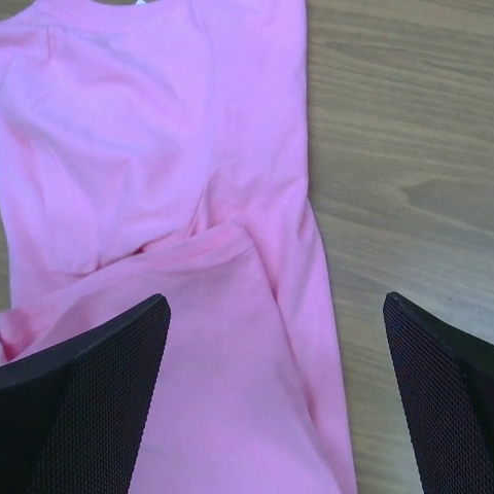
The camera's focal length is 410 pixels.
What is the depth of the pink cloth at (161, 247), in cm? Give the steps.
Actual span ≈ 23.2 cm
Edge pixels: (9, 257), (319, 238)
Apparent span = √((319 - 9)² + (257 - 238)²) = 311 px
Depth = focal length · actual span / apparent span = 410 · 23.2 / 311 = 30.6 cm
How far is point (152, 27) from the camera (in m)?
0.310
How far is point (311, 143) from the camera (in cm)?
29.3
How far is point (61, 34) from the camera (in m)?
0.315
